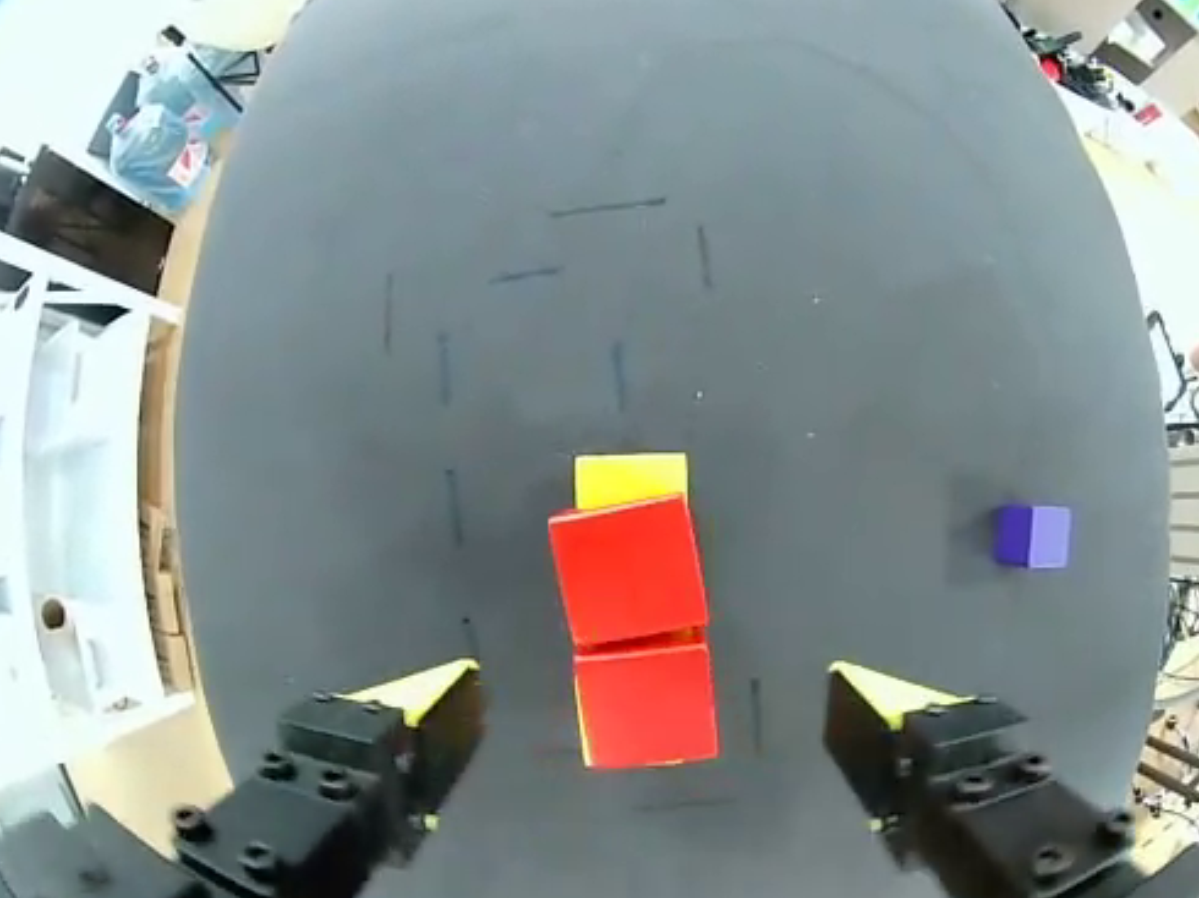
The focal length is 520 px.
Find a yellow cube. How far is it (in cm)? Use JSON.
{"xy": [608, 480], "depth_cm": 14.0}
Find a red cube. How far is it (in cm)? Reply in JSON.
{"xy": [630, 568], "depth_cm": 11.0}
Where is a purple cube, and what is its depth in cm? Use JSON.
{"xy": [1031, 532], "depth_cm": 19.7}
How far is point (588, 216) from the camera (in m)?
0.234
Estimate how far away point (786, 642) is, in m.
0.226
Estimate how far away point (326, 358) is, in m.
0.233
